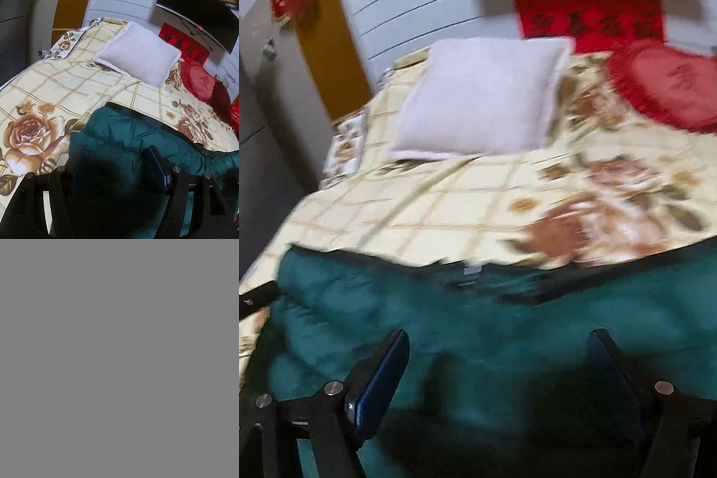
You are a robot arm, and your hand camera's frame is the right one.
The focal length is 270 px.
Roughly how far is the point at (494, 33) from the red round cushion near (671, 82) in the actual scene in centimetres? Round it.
58 cm
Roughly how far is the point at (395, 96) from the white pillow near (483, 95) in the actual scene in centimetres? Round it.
33 cm
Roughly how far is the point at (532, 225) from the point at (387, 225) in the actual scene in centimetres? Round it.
24 cm
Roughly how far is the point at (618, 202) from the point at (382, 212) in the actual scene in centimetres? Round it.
38 cm
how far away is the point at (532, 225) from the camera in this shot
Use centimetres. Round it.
34 cm
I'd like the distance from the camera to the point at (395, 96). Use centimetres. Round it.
71 cm
